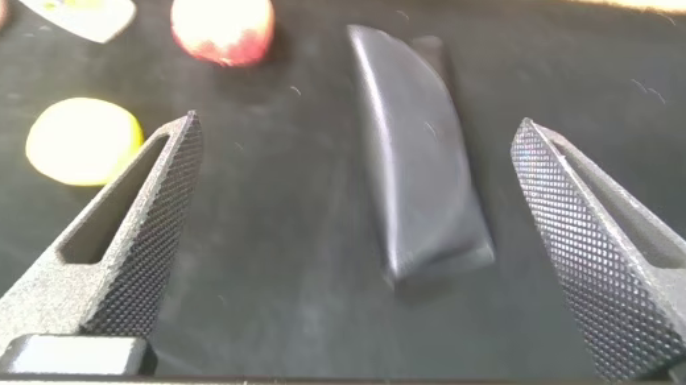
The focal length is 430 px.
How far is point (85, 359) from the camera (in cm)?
6.3
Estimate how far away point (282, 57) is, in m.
0.35
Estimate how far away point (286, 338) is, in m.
0.28
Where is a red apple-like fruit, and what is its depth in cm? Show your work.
Location: (220, 15)
Edge pixels: (175, 1), (271, 28)
Apparent span = √((271 − 175)² + (28 − 1)²) = 100 px
Real span ≈ 7.2 cm
Distance = focal length × real span / apparent span = 430 × 7.2 / 100 = 31.0 cm
